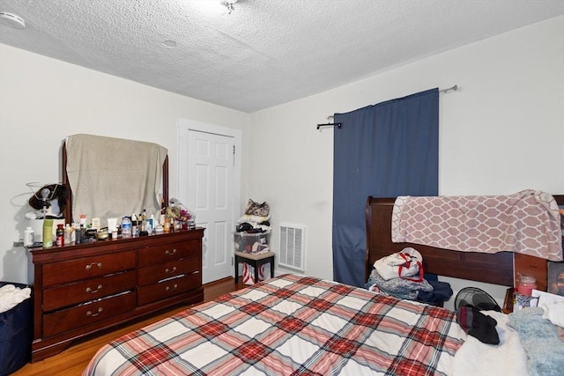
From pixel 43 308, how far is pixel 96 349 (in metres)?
0.51

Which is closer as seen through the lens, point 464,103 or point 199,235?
point 464,103

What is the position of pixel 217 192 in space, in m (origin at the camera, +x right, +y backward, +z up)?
(-0.91, -3.80, -0.06)

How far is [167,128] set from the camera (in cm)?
327

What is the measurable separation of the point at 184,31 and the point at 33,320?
8.10 feet

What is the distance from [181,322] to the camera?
137 cm

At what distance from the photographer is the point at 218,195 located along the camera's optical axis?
381cm

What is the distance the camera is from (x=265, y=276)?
373 cm

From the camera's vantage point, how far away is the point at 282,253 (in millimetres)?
3652

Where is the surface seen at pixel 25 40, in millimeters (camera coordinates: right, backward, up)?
(-2043, -2156, 1175)

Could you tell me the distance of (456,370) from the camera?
40.3 inches

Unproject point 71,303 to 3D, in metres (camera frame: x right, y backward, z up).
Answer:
(-1.69, -2.18, -0.93)

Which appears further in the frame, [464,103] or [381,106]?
[381,106]

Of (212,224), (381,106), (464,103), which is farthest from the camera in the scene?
(212,224)

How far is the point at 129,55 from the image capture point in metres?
2.36

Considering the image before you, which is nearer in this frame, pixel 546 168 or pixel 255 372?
pixel 255 372

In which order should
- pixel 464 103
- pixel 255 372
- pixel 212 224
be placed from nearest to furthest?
pixel 255 372
pixel 464 103
pixel 212 224

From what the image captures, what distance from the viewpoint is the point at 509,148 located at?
2.04 metres

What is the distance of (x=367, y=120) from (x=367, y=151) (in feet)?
1.05

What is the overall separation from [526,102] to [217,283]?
12.3 feet

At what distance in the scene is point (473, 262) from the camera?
2.04 meters

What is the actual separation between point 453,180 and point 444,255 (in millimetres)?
645

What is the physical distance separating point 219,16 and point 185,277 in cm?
251
